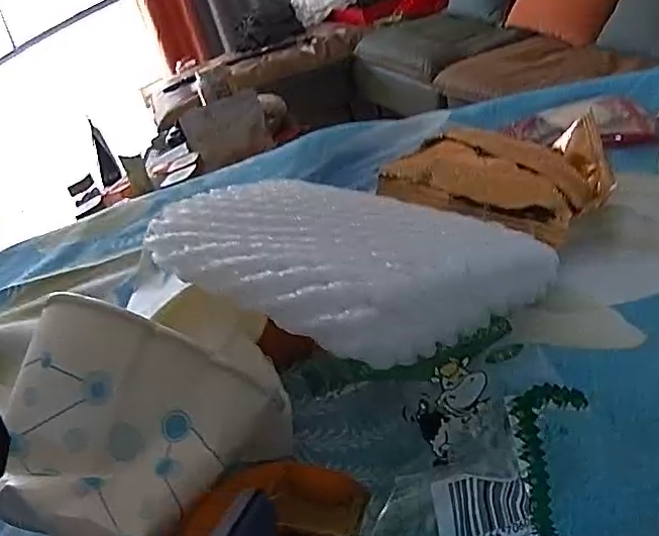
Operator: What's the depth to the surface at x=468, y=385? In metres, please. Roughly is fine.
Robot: 0.15 metres
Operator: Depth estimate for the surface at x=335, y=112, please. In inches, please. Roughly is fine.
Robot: 102 inches
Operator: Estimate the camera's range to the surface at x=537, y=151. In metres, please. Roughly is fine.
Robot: 0.25 metres
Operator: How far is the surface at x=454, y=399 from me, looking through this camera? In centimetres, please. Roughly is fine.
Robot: 15 centimetres
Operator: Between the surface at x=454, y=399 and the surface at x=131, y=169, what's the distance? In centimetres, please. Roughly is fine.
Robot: 128 centimetres
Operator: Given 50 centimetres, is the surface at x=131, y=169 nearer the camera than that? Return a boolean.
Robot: false
